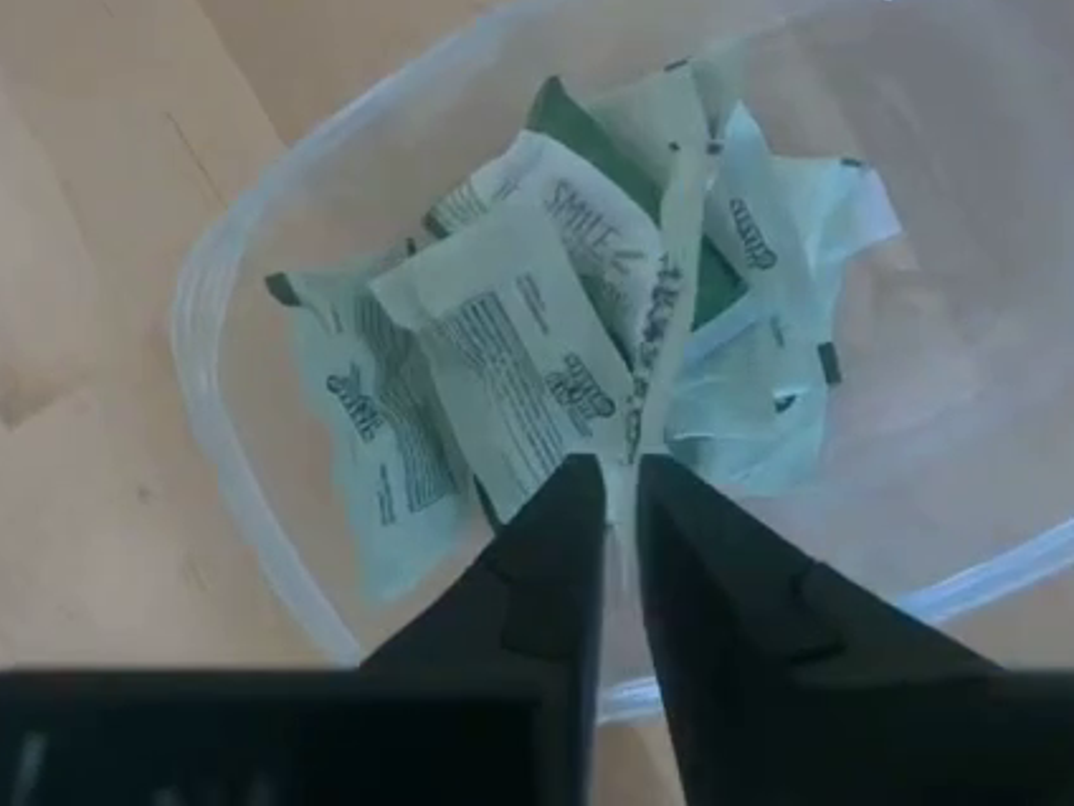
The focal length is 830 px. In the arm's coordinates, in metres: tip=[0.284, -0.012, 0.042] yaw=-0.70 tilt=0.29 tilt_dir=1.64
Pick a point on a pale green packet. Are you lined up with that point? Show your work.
Pale green packet: at (404, 480)
Spot straight below the gripper: (651, 404)
Error right in the picture ≈ -0.042 m
Error up in the picture ≈ -0.011 m
Picture right, in the arm's axes = (cos(yaw), sin(yaw)) = (cos(-0.70), sin(-0.70)) = (0.765, -0.644)
Picture up, in the arm's axes = (-sin(yaw), cos(yaw)) = (0.644, 0.765)
Move = error right × picture right + error up × picture up = -0.042 × (0.765, -0.644) + (-0.011) × (0.644, 0.765) = (-0.039, 0.019) m
Goal = tip + move = (0.284, -0.012) + (-0.039, 0.019) = (0.245, 0.007) m
Length of the move = √((-0.039)² + 0.019²) = 0.043 m
Lined up (within 0.02 m)? 0.043 ≥ 0.02, so no
